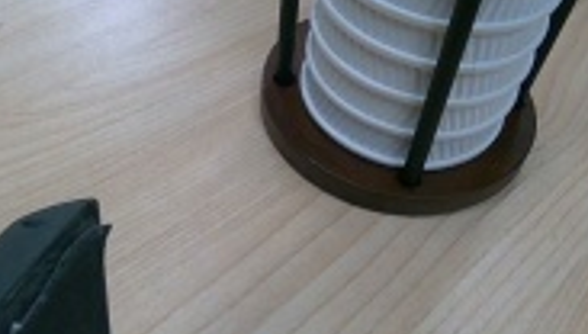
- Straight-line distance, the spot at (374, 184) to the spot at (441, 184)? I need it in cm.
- Approx. 2.4 centimetres
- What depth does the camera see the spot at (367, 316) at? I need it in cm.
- Approx. 21.7 centimetres
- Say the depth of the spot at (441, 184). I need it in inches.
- Approx. 9.6 inches
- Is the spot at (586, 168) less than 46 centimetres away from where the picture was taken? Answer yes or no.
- Yes
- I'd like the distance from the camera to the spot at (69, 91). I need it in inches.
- Approx. 10.5 inches
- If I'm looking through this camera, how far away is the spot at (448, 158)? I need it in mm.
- Approx. 244 millimetres
